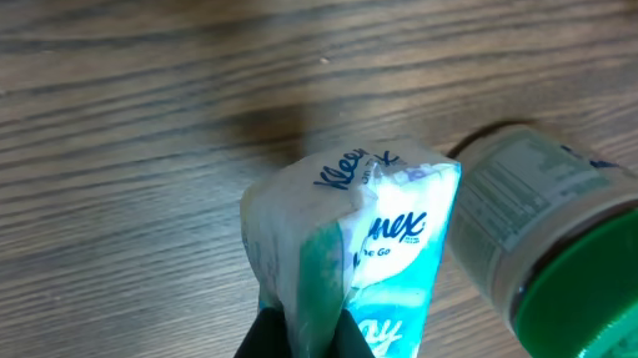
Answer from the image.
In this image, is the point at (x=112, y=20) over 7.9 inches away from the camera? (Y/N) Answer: N
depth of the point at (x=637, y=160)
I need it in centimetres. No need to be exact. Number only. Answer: 20
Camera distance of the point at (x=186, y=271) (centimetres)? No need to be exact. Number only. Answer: 17
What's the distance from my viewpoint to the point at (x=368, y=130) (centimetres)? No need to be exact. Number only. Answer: 15
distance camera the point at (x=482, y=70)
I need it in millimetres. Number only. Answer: 154
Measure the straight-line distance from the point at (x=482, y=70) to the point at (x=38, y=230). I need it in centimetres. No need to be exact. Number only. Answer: 17
